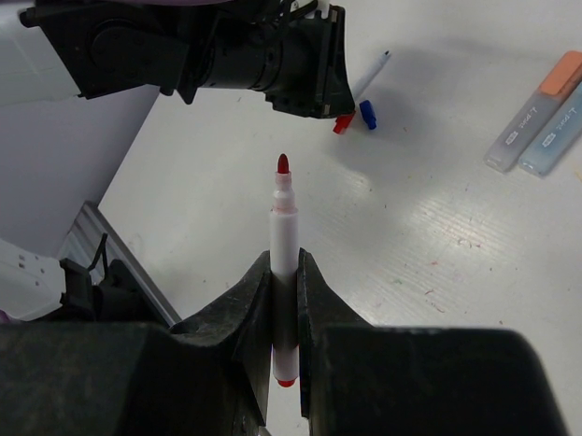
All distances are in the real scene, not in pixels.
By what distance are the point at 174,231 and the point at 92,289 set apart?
138 mm

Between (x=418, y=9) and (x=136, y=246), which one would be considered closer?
(x=418, y=9)

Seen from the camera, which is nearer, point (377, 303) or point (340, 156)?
point (377, 303)

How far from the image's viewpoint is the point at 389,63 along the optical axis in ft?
1.401

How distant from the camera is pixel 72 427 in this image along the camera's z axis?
0.030m

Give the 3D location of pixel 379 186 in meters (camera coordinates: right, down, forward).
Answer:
(0.096, -0.034, 0.396)

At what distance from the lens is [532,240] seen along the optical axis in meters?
0.303

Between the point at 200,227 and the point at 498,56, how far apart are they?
1.400 ft

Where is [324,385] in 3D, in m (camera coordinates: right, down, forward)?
(0.003, 0.014, 0.031)

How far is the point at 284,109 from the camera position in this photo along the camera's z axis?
370 mm

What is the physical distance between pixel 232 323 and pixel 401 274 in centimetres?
31.0

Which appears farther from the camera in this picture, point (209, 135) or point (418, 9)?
point (209, 135)

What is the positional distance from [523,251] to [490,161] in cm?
8.7

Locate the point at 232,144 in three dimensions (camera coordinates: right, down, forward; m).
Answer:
(-0.088, -0.110, 0.551)

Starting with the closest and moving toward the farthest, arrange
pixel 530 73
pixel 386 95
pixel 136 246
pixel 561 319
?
1. pixel 561 319
2. pixel 530 73
3. pixel 386 95
4. pixel 136 246

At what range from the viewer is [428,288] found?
342 millimetres

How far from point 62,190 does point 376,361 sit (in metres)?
0.820

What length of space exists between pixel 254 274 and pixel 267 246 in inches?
13.86

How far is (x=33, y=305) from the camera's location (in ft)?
1.381

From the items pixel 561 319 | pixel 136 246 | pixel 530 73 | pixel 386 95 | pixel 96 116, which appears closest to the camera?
pixel 561 319

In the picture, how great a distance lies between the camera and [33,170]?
66.4cm

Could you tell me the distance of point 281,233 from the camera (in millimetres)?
115

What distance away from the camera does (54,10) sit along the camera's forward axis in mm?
206
